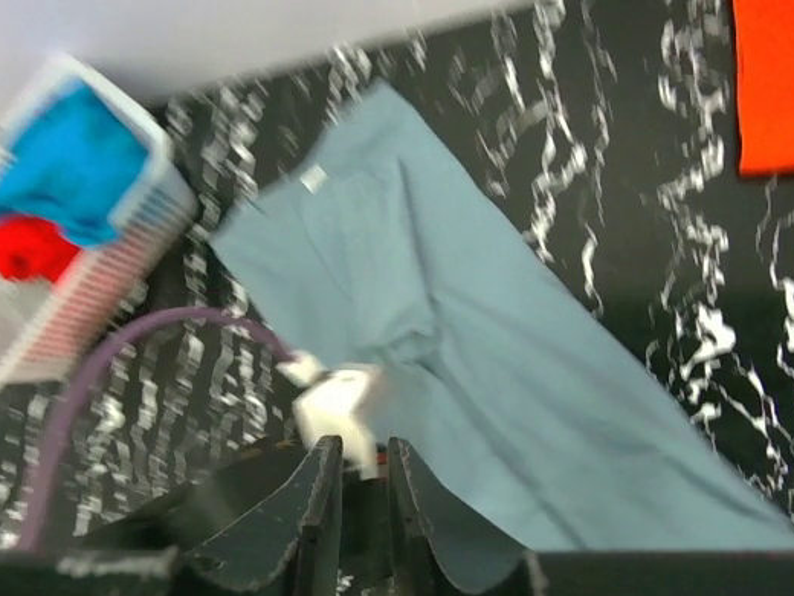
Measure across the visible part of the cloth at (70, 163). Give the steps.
Real size ≈ 14.2 cm
Opposite edges: (50, 221), (95, 97)
Size in the image = sqrt((95 - 50)^2 + (221 - 97)^2) = 132 px
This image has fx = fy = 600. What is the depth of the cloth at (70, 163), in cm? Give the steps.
Depth = focal length * real size / size in the image = 600 * 14.2 / 132 = 64.5 cm
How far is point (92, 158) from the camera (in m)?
0.600
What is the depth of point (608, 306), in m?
0.490
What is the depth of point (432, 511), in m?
0.097
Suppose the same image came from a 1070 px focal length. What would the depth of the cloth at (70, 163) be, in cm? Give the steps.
Depth = focal length * real size / size in the image = 1070 * 14.2 / 132 = 115.1 cm
